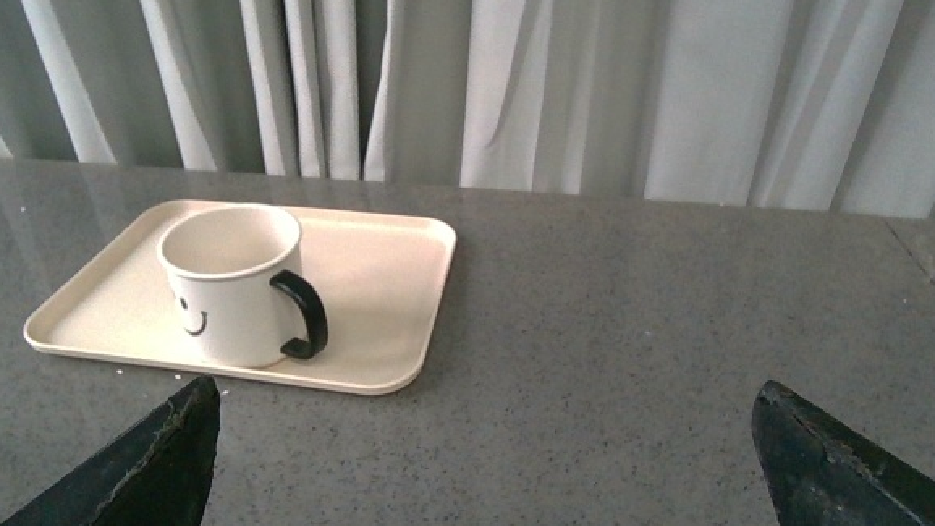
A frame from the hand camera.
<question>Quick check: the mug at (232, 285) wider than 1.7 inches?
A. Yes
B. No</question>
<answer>A</answer>
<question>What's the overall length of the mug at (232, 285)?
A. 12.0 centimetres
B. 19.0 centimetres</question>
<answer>A</answer>
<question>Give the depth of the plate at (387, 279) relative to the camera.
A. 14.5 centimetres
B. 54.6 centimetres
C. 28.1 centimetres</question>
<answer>B</answer>
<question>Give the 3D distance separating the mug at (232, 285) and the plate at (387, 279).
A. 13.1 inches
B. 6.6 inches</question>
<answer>B</answer>
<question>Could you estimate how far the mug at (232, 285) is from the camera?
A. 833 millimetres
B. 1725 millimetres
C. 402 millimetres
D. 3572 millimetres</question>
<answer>C</answer>
